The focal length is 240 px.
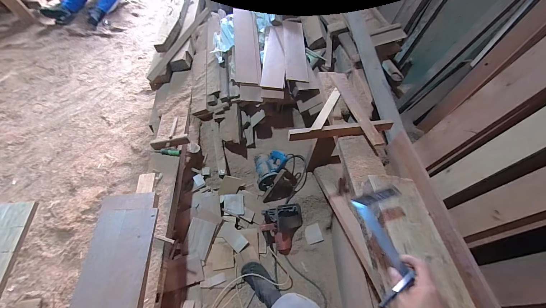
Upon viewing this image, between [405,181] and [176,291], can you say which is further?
[176,291]

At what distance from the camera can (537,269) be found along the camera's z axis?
0.784 metres

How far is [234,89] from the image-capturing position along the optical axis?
139.1 centimetres

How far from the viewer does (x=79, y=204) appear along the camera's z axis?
1324 mm

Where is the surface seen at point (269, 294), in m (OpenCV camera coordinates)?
(-0.015, 0.706, 1.188)

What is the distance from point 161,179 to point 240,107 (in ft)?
1.970

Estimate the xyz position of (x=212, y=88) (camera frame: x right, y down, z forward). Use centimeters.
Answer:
(-35.5, -38.0, 137.9)

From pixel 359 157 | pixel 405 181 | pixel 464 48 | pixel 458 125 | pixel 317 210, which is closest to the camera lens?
pixel 405 181

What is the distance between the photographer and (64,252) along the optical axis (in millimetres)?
1219

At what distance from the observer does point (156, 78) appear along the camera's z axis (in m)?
1.395

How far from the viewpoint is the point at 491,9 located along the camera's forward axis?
0.920 meters

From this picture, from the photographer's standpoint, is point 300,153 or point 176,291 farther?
point 300,153

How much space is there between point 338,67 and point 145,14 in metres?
1.901

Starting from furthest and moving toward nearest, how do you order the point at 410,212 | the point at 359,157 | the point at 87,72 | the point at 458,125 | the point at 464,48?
the point at 87,72, the point at 464,48, the point at 458,125, the point at 359,157, the point at 410,212

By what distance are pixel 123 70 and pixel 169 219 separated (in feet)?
4.742

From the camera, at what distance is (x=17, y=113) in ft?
5.064

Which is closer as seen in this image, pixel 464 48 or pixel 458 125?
pixel 458 125

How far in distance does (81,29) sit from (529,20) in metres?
2.795

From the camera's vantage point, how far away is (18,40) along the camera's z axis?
5.842 ft

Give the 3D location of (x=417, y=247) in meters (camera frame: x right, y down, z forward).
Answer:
(0.358, 0.231, 0.584)

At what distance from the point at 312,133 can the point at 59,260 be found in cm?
141.0

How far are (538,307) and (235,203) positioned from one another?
1.267 metres

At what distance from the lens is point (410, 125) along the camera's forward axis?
4.361ft
